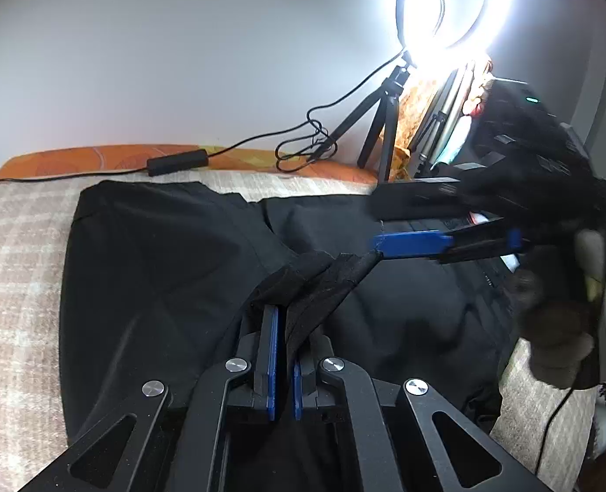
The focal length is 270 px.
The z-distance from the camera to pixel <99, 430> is 1.7 inches.
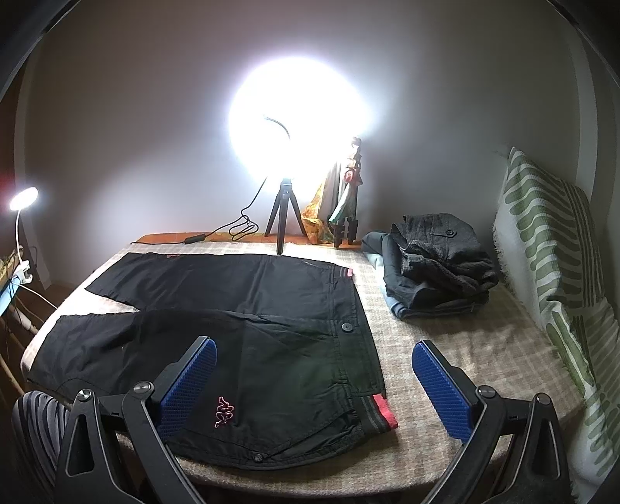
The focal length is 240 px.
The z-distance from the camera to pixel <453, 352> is 12.9 inches.
